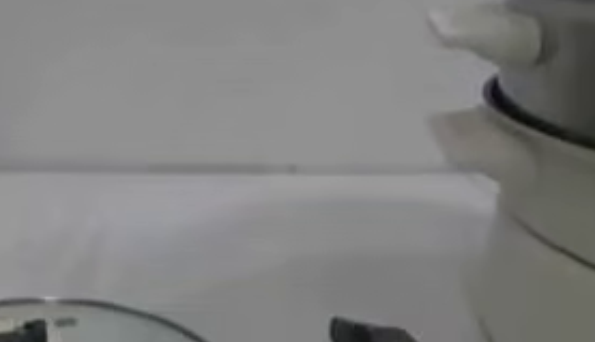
> please estimate depth for pixel (497, 84)
In centimetres, please. Number only.
42.0
> From where this photo was taken, how far away is pixel (63, 181) (centimetres)? Number only.
69.0
> please estimate depth for pixel (147, 46)
In centimetres, please. Number only.
68.4
> What is the Euclidean distance between pixel (497, 84) and pixel (245, 130) (centimetres)? Number only.
33.9
> Assess if pixel (102, 239) is at a larger distance from the camera than pixel (413, 1).
no
> Work out how far pixel (462, 59) is from the camera's viewpoint. In centimetres, please. Number only.
70.4
> For this image, determine the depth of pixel (245, 130). In centimetres, please. Number only.
71.8
> Report the point-to-point distance between pixel (413, 1) and pixel (102, 239). In centimetres, please. Number only.
35.9
